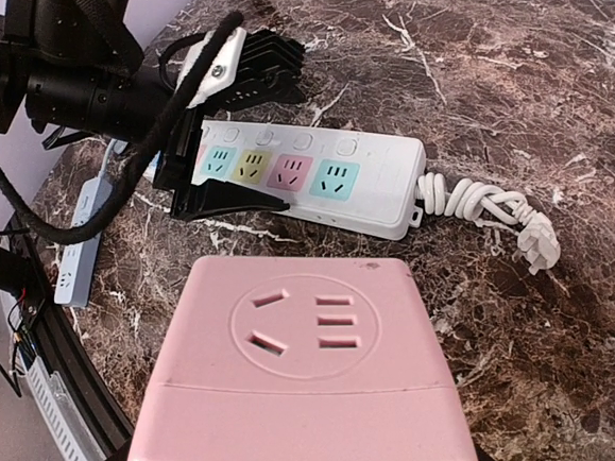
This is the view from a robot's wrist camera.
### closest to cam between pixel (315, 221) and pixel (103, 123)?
pixel (103, 123)

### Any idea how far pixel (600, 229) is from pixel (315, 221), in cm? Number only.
23.1

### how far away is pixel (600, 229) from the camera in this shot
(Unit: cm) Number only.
21.5

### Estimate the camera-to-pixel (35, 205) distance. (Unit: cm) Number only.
54.1

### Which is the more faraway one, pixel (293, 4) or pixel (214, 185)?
pixel (293, 4)

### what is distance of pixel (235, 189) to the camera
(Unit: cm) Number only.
23.3

